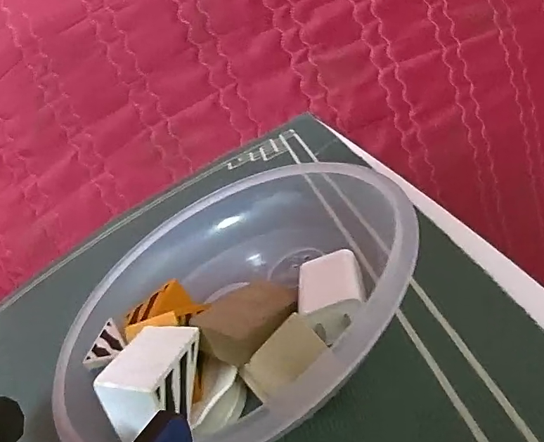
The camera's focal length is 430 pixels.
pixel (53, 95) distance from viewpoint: 490 mm.
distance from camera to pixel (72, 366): 230 mm.
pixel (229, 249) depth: 303 mm.
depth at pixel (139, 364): 152 mm.
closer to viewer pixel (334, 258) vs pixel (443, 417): Pixel (443, 417).
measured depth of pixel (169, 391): 146 mm.
